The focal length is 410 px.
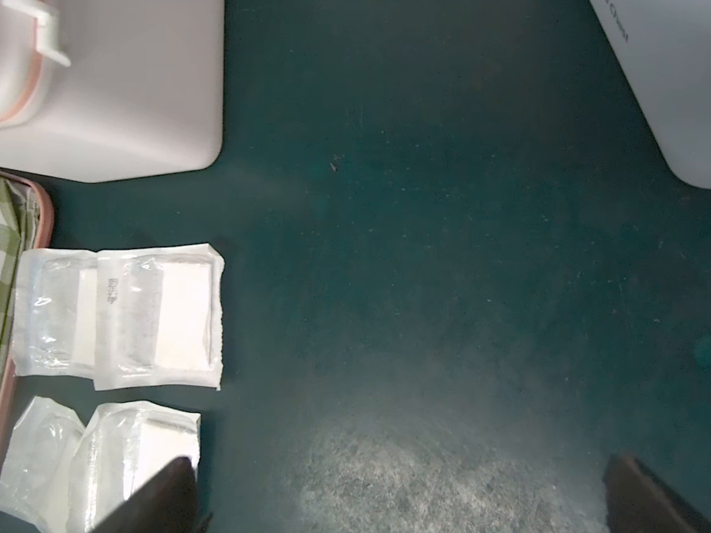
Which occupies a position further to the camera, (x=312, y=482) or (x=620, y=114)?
(x=312, y=482)

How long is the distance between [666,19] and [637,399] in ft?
0.560

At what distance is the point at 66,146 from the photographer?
26.3 centimetres

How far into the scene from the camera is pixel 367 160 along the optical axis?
279 millimetres

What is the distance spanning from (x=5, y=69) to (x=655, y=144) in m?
0.318

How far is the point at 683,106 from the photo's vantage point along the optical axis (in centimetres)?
17.1

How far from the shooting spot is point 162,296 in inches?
13.35

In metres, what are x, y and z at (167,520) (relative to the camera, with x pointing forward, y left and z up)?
(0.095, 0.040, -0.051)

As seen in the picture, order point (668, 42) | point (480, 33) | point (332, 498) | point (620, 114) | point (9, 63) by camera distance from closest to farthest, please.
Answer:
1. point (668, 42)
2. point (9, 63)
3. point (620, 114)
4. point (480, 33)
5. point (332, 498)

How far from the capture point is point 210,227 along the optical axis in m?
0.330

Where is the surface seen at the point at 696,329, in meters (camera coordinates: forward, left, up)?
(0.199, -0.176, -0.030)

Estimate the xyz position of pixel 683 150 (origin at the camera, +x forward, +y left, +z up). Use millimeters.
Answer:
(186, -160, 53)

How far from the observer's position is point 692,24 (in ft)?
0.460

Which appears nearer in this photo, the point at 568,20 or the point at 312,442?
the point at 568,20

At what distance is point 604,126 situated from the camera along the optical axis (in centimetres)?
21.9

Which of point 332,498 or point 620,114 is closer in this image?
point 620,114

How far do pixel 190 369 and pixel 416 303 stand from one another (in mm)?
182

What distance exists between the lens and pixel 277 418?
0.299 metres

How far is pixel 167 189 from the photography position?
1.148 feet

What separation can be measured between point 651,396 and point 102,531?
237 mm

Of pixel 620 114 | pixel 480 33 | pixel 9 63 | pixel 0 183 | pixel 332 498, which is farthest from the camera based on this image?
pixel 0 183

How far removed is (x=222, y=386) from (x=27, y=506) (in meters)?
0.224

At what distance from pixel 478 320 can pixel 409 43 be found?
17.6 cm
